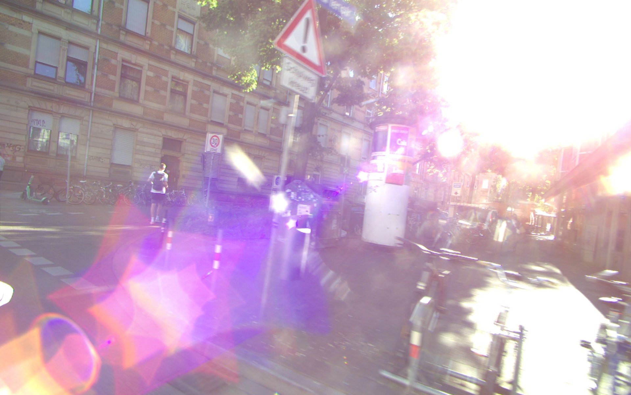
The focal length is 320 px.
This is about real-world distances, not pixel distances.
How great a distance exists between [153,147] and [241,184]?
21.3ft

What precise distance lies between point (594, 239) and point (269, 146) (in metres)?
20.4

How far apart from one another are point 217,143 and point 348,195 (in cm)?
2327

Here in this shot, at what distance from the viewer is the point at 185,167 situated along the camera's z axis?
21.4 meters

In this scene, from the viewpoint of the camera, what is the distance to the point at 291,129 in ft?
11.9

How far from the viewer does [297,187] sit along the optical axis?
9093 millimetres

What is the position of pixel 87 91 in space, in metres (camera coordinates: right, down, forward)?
(-12.26, -5.92, 17.31)

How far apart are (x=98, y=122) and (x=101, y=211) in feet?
27.2

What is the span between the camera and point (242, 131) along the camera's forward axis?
78.1 feet

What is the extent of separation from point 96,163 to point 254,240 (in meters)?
13.7

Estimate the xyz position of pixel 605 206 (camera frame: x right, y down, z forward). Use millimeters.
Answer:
(10904, -4, 12251)

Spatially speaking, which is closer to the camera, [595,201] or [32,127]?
[595,201]

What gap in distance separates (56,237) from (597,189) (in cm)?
1855

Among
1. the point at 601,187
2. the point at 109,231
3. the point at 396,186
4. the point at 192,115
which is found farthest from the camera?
the point at 192,115

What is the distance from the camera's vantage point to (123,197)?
49.8 feet

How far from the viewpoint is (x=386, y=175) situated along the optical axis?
993cm

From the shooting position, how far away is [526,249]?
1579cm

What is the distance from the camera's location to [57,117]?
16.5 m

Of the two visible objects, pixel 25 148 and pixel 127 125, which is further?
pixel 127 125

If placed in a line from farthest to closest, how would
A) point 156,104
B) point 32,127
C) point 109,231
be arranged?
point 156,104 → point 32,127 → point 109,231

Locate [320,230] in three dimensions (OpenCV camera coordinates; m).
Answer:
(0.09, 0.64, 8.79)

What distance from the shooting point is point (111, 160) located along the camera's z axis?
18.7 meters

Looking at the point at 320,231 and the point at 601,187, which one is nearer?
the point at 320,231
